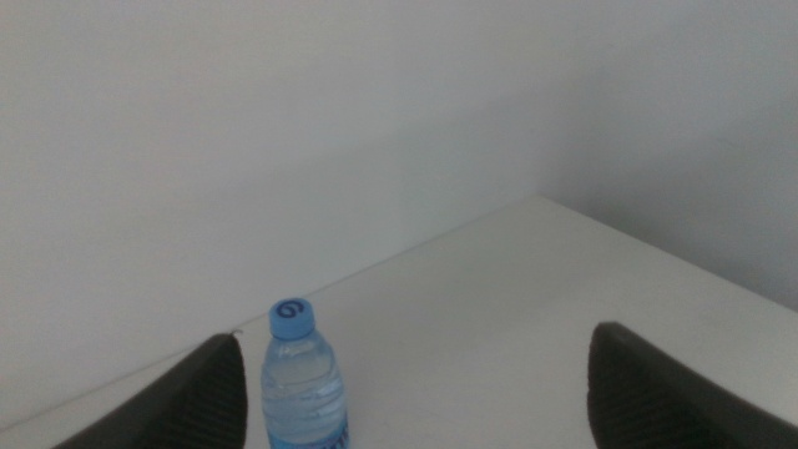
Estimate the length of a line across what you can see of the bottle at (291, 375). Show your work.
True span ≈ 5.6 cm
Endpoints: (262, 378), (338, 371)
Span in the image = √((338 - 262)² + (378 - 371)²) = 76 px
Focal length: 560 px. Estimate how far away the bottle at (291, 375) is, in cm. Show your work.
Depth = focal length · true span / span in the image = 560 · 5.6 / 76 = 41.3 cm
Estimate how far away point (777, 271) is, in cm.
77.1
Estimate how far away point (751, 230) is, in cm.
78.4
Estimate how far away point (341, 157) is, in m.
0.639
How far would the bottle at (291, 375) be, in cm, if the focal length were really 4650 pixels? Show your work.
Depth = focal length · true span / span in the image = 4650 · 5.6 / 76 = 342.6 cm
